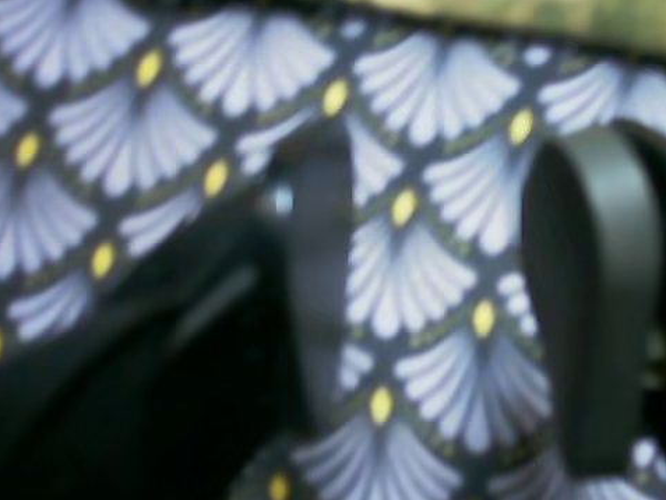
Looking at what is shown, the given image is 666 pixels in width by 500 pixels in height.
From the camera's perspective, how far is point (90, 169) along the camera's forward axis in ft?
0.543

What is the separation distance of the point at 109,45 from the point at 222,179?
0.037 meters

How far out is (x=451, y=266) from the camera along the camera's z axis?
0.153 m

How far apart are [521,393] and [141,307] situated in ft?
0.302

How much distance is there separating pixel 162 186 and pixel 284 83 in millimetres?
33

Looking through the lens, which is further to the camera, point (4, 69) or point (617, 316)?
point (4, 69)

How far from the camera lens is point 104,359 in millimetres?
75

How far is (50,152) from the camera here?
0.548 feet

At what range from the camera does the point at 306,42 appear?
6.27 inches

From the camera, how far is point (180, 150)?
16.3cm

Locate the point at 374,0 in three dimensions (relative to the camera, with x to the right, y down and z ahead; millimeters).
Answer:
(9, -51, 155)

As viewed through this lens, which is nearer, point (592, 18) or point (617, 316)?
point (617, 316)

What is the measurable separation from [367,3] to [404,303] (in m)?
0.062

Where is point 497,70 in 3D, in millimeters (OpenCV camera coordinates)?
(34, -37, 153)

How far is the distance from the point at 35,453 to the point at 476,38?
0.120m

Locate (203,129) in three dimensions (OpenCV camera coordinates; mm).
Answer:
(-26, -25, 162)

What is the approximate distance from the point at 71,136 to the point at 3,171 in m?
0.016

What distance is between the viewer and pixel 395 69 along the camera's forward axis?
156 millimetres

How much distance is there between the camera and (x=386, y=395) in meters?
0.155

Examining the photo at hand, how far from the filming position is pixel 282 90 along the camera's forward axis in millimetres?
160
